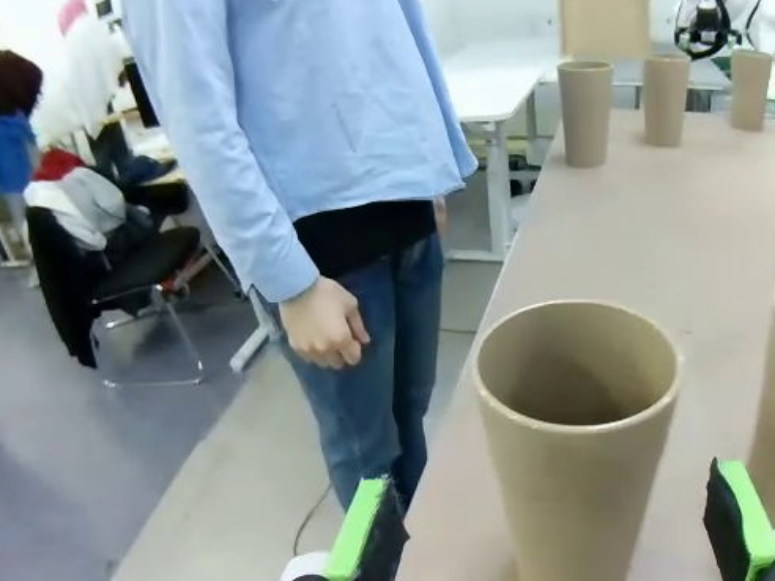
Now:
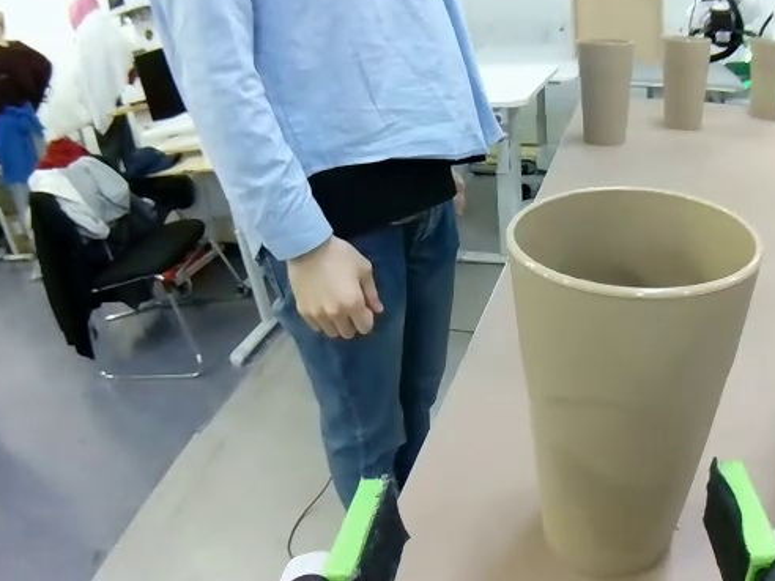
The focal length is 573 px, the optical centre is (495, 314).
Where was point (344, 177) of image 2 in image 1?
[328, 219]
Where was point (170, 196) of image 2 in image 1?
[165, 203]
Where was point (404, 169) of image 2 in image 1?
[385, 210]
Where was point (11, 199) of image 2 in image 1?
[6, 207]
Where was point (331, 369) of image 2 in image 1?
[327, 390]
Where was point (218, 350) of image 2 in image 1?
[218, 355]
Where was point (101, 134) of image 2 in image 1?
[93, 139]
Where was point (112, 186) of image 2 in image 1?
[107, 197]
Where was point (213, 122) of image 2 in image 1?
[201, 178]
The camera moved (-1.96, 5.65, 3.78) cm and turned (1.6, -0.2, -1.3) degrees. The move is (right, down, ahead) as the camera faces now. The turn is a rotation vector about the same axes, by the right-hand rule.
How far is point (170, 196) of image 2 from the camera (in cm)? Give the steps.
In image 1: (165, 203)
Lens distortion: too large to triangulate
Depth by eye: about 225.7 cm
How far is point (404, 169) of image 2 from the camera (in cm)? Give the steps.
In image 1: (385, 210)
Lens distortion: small
Without the rotation = (385, 210) rotated by (-1.6, 0.2, 1.3) degrees = (390, 224)
Parallax in y = 224 - 169 = 55 px
Pixels from centre = 224 - 314 = -90 px
Depth = (focal length * move down - pixels from centre * move ahead) / parallax = (573 * 5.65 - (-90) * 3.78) / 55 = (3237.45 - (-340.2)) / 55 = 3577.65 / 55 = 65.0 cm
